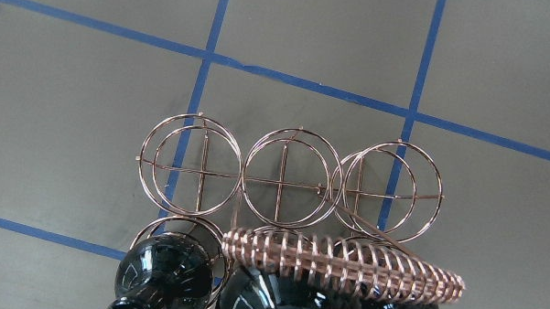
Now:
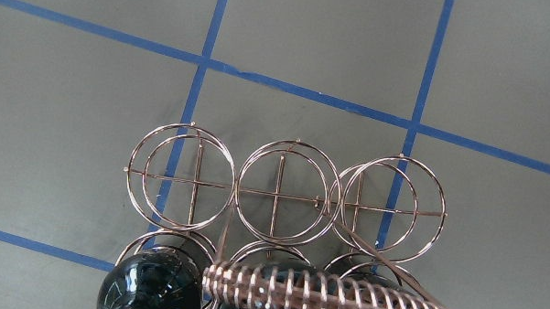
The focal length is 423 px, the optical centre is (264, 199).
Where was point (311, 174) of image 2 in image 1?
[313, 162]
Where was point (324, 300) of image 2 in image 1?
[330, 257]
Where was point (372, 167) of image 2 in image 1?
[371, 154]
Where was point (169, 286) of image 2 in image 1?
[182, 266]
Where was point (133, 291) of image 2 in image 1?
[149, 269]
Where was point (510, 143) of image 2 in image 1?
[504, 129]
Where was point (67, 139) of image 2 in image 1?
[77, 133]
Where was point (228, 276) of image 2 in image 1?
[244, 240]
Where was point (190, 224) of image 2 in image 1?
[198, 211]
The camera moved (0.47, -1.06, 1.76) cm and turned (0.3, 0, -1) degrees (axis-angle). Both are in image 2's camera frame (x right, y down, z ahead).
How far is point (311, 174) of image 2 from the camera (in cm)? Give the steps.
Same point in image 1: (313, 162)
Lens distortion: small
Without the rotation = (313, 162) rotated by (-0.3, 0, 1) degrees = (314, 165)
Disparity in y = 165 - 174 = -9 px, too small to triangulate
Depth ≈ 45.6 cm
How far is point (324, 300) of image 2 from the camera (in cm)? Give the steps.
Same point in image 1: (330, 257)
Lens distortion: small
Without the rotation = (330, 257) rotated by (-0.3, 0, 1) degrees = (329, 260)
Disparity in y = 260 - 300 = -40 px
Pixels from centre = 260 - 199 = 61 px
Depth = (focal length × move down - pixels from centre × move ahead) / disparity = (423 × (-1.06) - 61 × 1.76) / (-40) = (-448.38 - 107.36) / (-40) = -555.74 / (-40) = 13.9 cm
